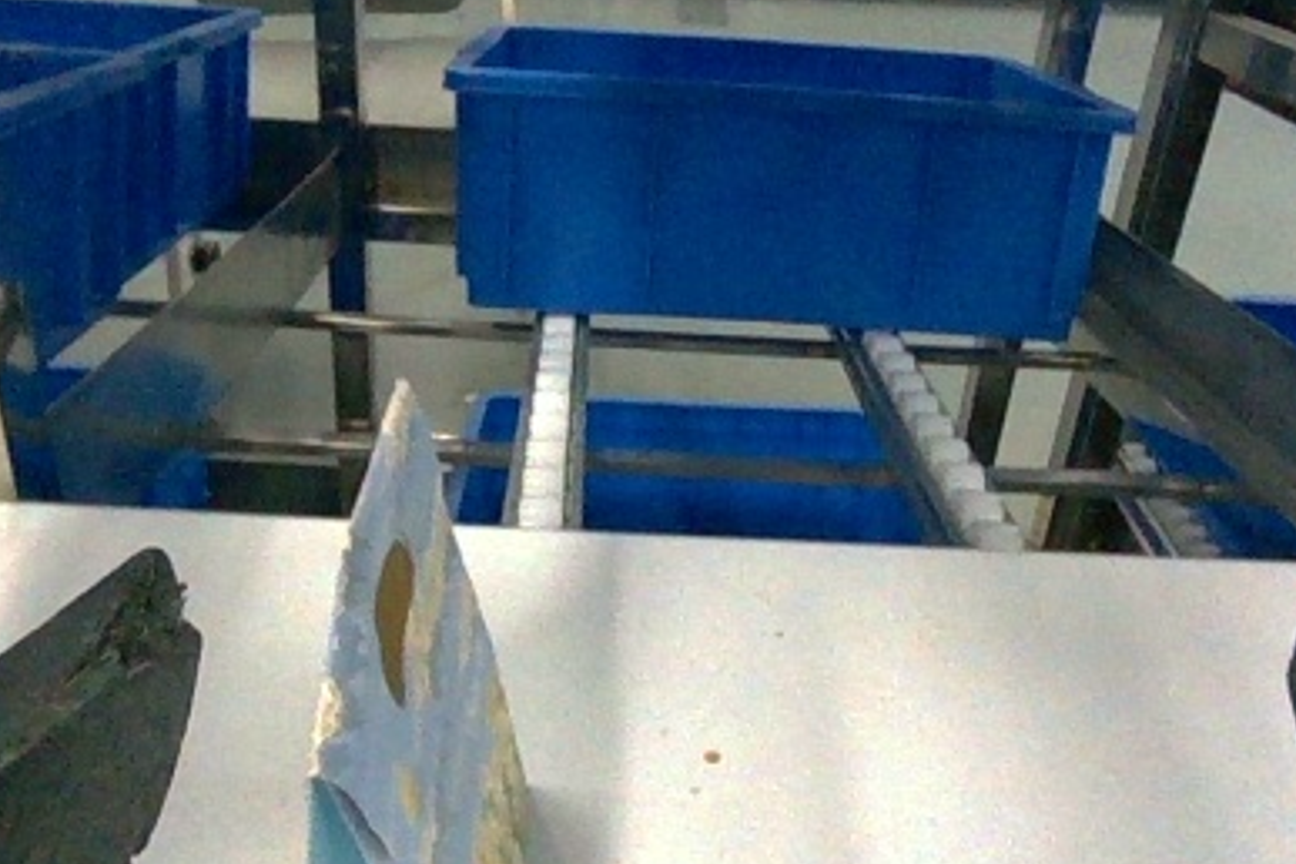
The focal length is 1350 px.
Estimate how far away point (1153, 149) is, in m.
1.172
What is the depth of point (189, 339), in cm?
80.0
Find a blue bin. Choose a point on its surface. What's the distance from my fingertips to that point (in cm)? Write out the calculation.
Where the fingertips would meet: at (742, 601), depth ~ 10.1 cm
Blue bin: at (681, 175), depth ~ 92.2 cm
Ahead = object depth - fingertip depth = 92.2 - 10.1 = 82.1 cm
Right of the fingertips ~ 3.1 cm
Down from the fingertips ~ -10.7 cm
Distance = sqrt(ahead**2 + right**2 + down**2) = sqrt(82.1**2 + 3.1**2 + (-10.7)**2) = 82.9 cm
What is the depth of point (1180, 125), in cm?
115.5
